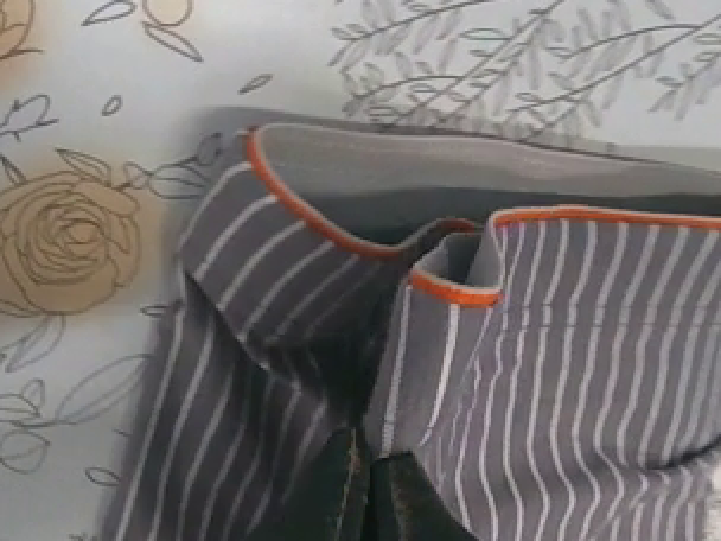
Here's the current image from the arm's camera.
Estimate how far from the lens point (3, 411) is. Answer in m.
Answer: Around 0.168 m.
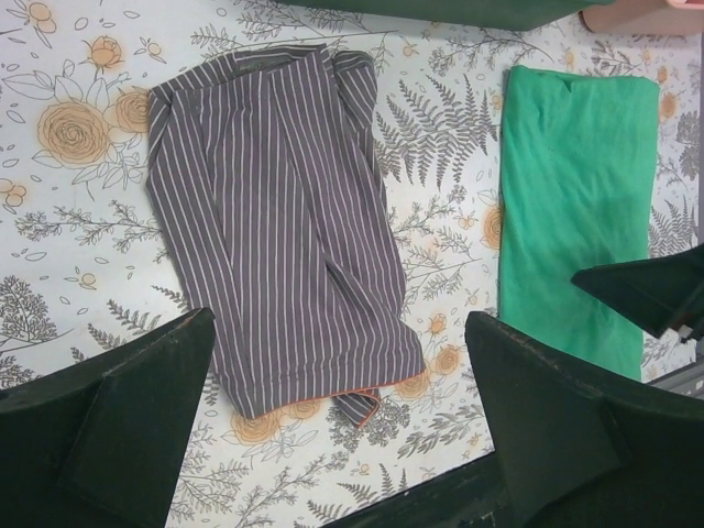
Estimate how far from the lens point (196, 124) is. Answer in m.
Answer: Around 0.294 m.
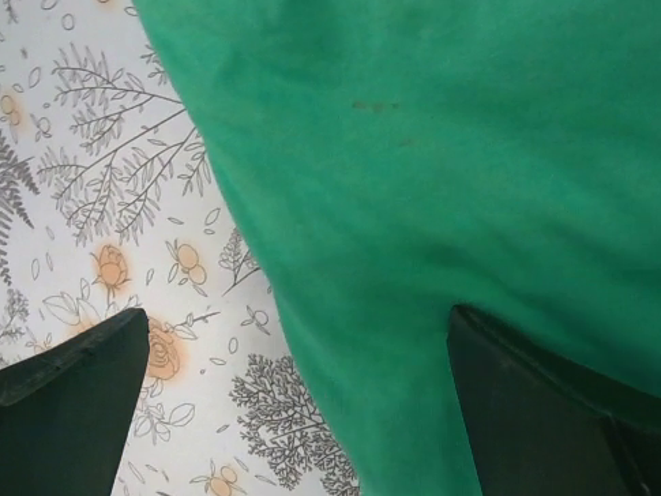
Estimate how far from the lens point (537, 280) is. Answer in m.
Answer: Around 0.133 m.
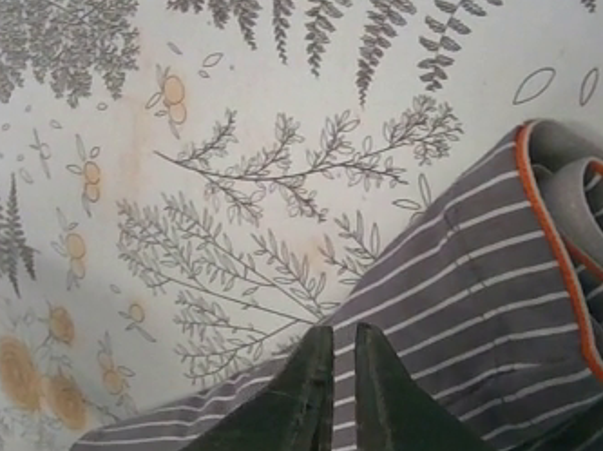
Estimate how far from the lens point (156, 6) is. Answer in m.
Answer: Around 0.247 m.
